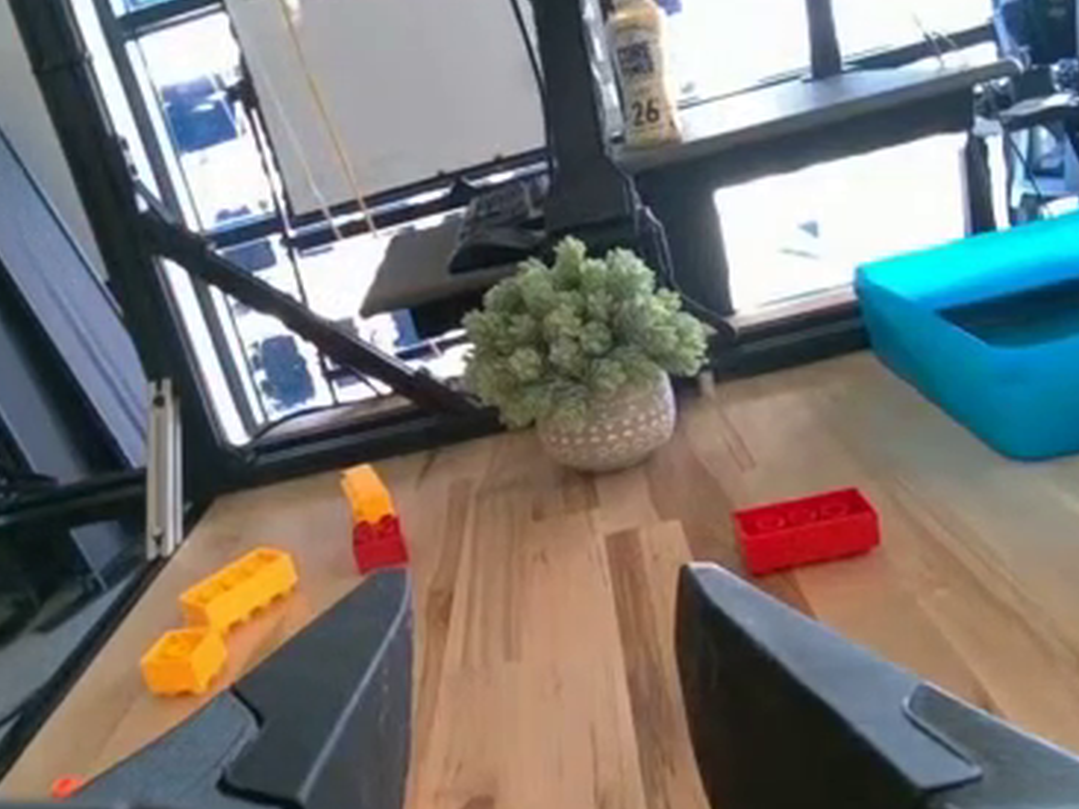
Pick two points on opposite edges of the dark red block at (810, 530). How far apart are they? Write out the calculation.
Actual size ≈ 6.4 cm
Edges: (742, 544), (875, 517)
Size in pixels = √((875 - 742)² + (544 - 517)²) = 136 px
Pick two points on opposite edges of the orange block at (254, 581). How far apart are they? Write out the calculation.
Actual size ≈ 7.2 cm
Edges: (187, 622), (292, 559)
Size in pixels = √((292 - 187)² + (622 - 559)²) = 122 px
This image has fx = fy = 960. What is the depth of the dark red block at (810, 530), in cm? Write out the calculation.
Depth = focal length · actual size / size in pixels = 960 · 6.4 / 136 = 45.2 cm
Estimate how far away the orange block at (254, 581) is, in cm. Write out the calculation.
Depth = focal length · actual size / size in pixels = 960 · 7.2 / 122 = 56.7 cm
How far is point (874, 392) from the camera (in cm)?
64.3
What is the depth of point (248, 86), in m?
3.15
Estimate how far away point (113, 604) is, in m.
0.64
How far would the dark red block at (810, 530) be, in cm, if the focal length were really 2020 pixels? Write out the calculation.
Depth = focal length · actual size / size in pixels = 2020 · 6.4 / 136 = 95.1 cm
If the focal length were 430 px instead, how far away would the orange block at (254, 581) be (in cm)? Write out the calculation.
Depth = focal length · actual size / size in pixels = 430 · 7.2 / 122 = 25.4 cm
